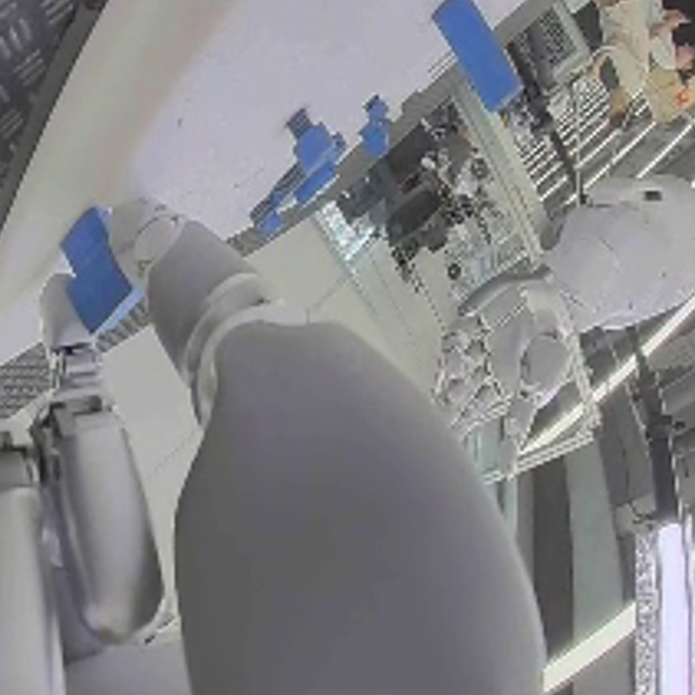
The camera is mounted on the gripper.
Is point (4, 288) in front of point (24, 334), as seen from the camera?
Yes

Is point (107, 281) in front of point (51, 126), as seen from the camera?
No

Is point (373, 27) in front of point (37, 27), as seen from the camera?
No

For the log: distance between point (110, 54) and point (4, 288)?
About 7.1 centimetres

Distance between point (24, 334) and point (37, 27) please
About 12.8 centimetres

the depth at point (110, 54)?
About 6.7 centimetres

